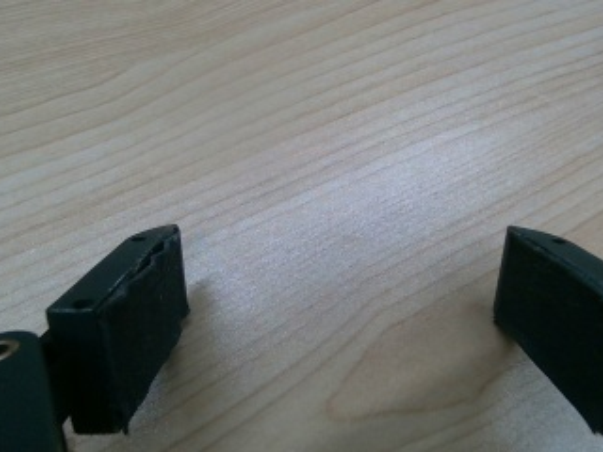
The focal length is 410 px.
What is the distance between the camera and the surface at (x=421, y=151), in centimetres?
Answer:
~12.7 centimetres
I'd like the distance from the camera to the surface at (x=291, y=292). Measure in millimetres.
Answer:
~104 millimetres
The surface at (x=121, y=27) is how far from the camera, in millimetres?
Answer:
~156 millimetres
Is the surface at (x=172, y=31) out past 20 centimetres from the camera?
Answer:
no
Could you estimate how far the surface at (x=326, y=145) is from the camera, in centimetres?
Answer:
~12.8 centimetres
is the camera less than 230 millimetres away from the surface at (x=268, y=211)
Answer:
yes
